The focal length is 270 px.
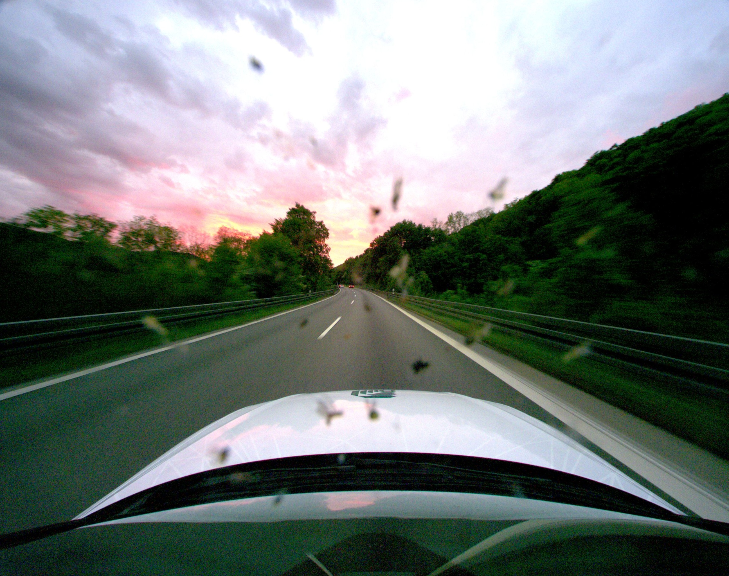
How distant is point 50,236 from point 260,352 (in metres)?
72.3

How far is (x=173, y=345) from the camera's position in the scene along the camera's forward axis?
7.66 meters

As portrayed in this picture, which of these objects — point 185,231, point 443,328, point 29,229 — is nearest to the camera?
point 443,328

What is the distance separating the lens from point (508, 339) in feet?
21.8

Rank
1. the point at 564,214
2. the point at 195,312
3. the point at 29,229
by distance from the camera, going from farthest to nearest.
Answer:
the point at 29,229
the point at 564,214
the point at 195,312

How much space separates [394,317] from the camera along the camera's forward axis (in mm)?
14319

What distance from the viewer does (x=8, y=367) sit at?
195 inches

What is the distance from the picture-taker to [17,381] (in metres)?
4.66

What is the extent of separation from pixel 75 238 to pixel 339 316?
6056 cm

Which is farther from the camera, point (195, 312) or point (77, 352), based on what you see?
point (195, 312)

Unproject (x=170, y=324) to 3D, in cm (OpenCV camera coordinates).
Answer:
(-619, 119, 847)

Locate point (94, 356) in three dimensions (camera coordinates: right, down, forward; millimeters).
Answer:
(-6036, 1514, 5994)

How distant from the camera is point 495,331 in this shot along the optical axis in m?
7.62

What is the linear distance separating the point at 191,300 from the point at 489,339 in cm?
1331

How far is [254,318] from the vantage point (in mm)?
14249

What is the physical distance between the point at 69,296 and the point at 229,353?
8203 mm

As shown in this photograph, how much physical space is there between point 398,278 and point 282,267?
142 ft

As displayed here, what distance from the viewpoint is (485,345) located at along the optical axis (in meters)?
7.20

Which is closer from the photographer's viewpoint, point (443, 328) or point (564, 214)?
point (443, 328)

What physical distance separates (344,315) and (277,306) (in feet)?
20.9

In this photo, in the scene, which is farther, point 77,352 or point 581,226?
point 581,226

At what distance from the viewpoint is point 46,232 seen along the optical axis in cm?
5010

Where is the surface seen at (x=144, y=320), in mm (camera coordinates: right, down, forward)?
(-6232, 922, 7536)
